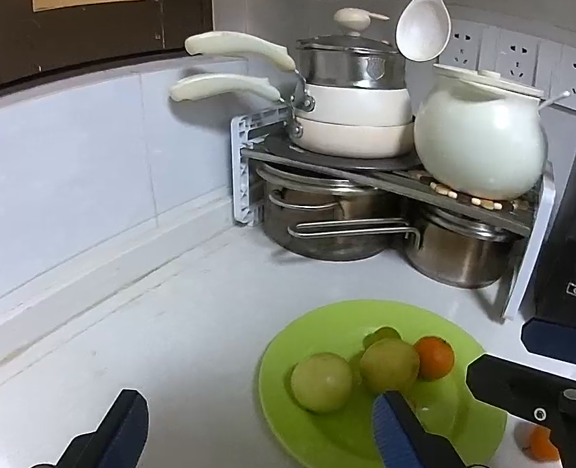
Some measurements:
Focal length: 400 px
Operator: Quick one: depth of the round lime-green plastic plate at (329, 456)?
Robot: approximately 10.0 in
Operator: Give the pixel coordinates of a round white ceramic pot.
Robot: (479, 144)
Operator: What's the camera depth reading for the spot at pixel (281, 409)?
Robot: approximately 11.4 in
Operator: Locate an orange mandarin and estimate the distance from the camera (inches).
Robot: (435, 357), 12.5 in
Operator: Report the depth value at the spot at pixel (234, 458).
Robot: approximately 10.4 in
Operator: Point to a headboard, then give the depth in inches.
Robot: There isn't a headboard in this view.
